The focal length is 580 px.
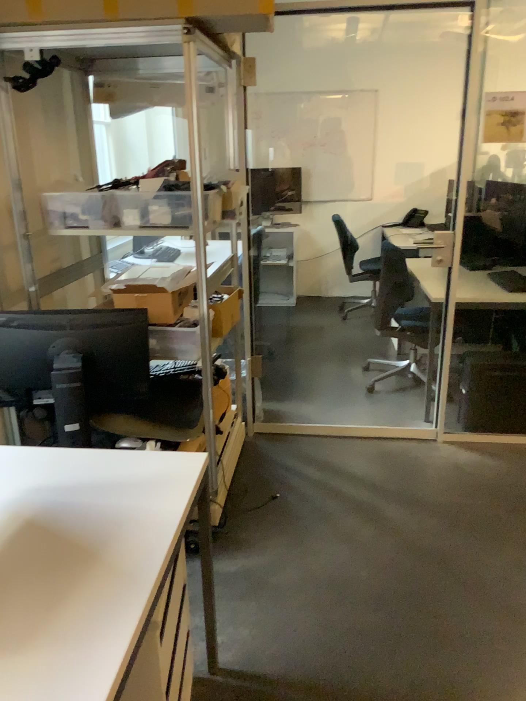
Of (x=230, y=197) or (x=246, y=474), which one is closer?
(x=230, y=197)

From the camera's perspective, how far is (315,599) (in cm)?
201

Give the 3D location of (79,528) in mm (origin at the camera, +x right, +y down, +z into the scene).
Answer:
(-387, 395, 1235)

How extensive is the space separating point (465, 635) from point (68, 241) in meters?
2.23

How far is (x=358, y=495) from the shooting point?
263cm

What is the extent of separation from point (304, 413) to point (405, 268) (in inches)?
40.1

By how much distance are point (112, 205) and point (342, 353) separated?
2487mm

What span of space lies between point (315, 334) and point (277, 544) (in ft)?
9.14

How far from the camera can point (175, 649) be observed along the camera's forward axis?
147 cm

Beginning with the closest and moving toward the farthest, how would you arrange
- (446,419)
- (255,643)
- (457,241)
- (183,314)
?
1. (255,643)
2. (183,314)
3. (457,241)
4. (446,419)

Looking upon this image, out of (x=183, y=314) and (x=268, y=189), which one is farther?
(x=268, y=189)

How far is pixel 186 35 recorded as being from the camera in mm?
1918

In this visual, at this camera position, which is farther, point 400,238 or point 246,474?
point 400,238

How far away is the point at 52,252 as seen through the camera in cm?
251

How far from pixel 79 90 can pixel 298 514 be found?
7.03 feet

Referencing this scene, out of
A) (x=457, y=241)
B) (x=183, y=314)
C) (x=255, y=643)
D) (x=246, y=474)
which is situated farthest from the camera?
(x=246, y=474)

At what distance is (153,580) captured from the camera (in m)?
1.08

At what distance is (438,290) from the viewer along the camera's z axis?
3045 mm

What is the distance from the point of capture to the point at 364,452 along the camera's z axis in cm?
303

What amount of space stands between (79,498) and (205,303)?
49.3 inches

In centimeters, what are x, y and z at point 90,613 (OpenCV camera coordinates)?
(-30, 47, 100)

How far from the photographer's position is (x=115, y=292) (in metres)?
2.30

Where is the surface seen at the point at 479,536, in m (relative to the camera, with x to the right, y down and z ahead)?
(0.87, 0.77, 2.31)
